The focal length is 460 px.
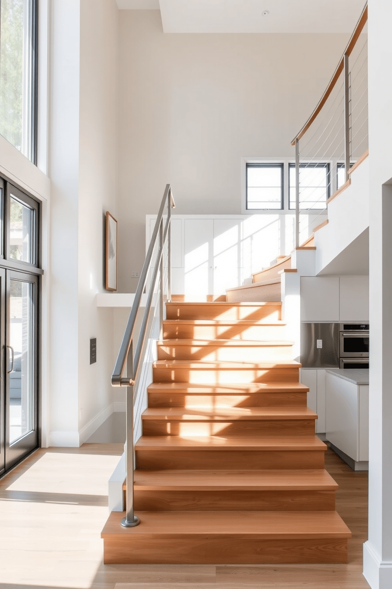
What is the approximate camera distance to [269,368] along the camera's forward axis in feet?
11.5

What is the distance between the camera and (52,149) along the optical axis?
4.57m

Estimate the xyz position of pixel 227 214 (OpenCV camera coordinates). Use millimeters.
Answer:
(469, -1181, 6824)

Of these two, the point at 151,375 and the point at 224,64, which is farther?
the point at 224,64

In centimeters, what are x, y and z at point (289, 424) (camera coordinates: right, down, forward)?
(62, 86, 307)

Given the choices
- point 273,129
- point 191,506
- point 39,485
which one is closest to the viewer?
point 191,506

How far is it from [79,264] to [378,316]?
10.2 feet

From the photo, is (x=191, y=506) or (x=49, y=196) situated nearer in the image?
(x=191, y=506)

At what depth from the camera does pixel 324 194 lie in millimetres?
7035

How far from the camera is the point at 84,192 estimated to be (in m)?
4.85

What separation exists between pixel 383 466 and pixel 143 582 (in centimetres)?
126

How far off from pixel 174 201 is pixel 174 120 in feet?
3.96

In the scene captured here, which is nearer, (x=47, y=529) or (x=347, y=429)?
(x=47, y=529)

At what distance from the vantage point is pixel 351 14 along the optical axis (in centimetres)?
662

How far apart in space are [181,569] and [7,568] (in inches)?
34.7

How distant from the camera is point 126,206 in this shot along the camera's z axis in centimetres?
690

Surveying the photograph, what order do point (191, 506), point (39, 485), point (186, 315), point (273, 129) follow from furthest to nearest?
point (273, 129) → point (186, 315) → point (39, 485) → point (191, 506)

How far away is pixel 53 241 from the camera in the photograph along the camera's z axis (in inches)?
178

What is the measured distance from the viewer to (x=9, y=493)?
3.29 m

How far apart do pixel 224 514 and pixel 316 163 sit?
5.74m

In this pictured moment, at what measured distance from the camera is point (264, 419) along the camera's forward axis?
305 centimetres

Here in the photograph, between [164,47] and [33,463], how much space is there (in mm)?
6049

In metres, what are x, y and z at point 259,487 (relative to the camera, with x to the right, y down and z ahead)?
(0.35, 1.07, 2.58)
